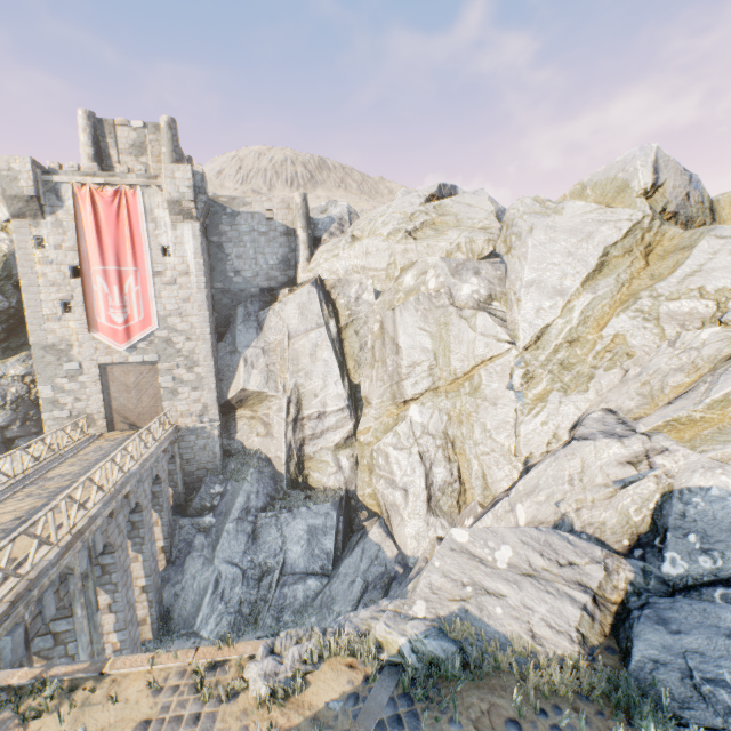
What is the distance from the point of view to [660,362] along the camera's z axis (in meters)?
11.5

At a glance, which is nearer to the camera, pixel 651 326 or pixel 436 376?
pixel 651 326

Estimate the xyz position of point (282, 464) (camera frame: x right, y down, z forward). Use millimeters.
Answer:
(-4712, 5622, 20797)

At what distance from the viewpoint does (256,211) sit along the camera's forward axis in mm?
24688

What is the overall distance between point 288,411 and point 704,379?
60.0ft

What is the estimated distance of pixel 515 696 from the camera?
529 cm

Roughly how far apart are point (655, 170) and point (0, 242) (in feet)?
109

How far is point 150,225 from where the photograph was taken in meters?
20.5

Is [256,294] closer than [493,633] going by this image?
No

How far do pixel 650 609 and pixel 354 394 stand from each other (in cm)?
1643

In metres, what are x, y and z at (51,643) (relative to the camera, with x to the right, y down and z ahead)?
(-8.56, 7.60, 9.98)

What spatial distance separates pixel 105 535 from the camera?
485 inches

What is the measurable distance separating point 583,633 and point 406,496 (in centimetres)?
1036

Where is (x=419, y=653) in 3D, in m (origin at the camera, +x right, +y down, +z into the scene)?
(0.88, 4.69, 5.94)

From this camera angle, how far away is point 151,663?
6.11 m

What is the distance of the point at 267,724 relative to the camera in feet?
17.0

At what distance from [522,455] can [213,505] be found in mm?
16866

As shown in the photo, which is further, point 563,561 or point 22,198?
point 22,198

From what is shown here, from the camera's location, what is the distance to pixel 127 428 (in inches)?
843

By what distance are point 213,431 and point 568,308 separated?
2003 centimetres

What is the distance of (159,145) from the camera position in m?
24.8

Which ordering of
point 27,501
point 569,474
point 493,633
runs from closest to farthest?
point 493,633
point 569,474
point 27,501

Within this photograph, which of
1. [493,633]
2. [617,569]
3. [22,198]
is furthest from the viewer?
[22,198]
